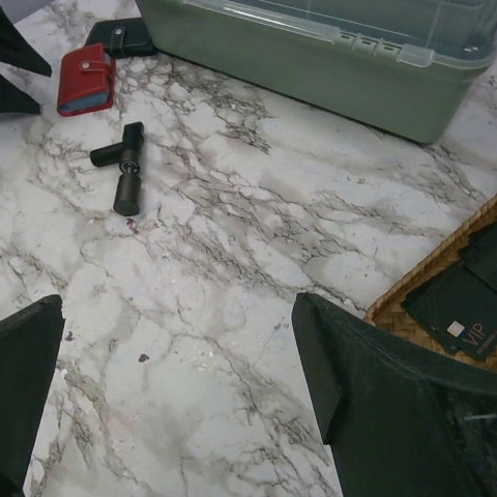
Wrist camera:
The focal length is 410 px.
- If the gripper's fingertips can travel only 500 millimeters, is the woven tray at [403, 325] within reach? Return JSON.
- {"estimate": true}
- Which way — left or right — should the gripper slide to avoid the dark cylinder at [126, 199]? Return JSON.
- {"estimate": "right"}
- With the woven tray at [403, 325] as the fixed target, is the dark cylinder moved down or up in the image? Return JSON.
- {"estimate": "down"}
